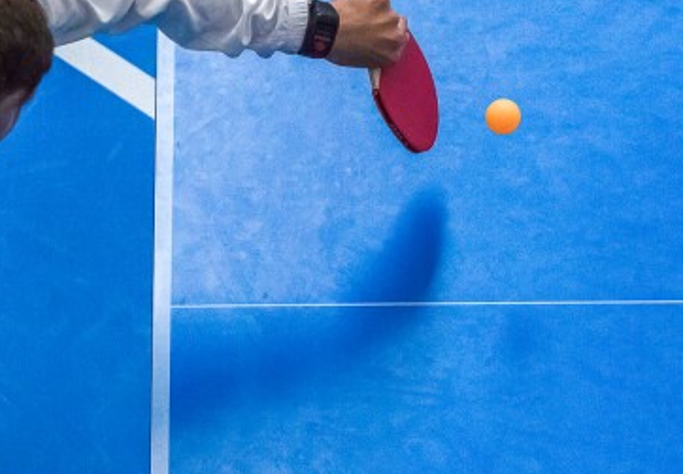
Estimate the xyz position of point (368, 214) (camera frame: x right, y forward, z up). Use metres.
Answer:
(0.09, 4.85, 0.07)

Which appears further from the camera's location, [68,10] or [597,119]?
[597,119]

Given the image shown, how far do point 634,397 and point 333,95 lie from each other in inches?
53.9

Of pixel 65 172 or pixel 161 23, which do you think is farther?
pixel 65 172

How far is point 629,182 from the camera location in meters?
4.85

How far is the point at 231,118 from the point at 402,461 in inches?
49.3

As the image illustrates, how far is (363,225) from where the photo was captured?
4.84m

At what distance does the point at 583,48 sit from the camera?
499cm

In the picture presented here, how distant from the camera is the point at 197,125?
4.97m

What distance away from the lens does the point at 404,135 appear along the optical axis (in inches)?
182

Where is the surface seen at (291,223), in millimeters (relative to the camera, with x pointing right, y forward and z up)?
(-158, 4846, 42)

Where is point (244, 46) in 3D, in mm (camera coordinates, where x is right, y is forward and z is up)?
(-268, 4218, 526)

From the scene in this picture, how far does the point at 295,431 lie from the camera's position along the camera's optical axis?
461cm

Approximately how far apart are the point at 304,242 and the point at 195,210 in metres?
0.37

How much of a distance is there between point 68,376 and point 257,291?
2.22ft

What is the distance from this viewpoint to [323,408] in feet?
15.2

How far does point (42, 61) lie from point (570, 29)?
2.25 metres

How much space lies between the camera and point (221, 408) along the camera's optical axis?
4.66 meters

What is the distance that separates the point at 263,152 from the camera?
493cm

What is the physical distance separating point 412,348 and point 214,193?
0.81 m
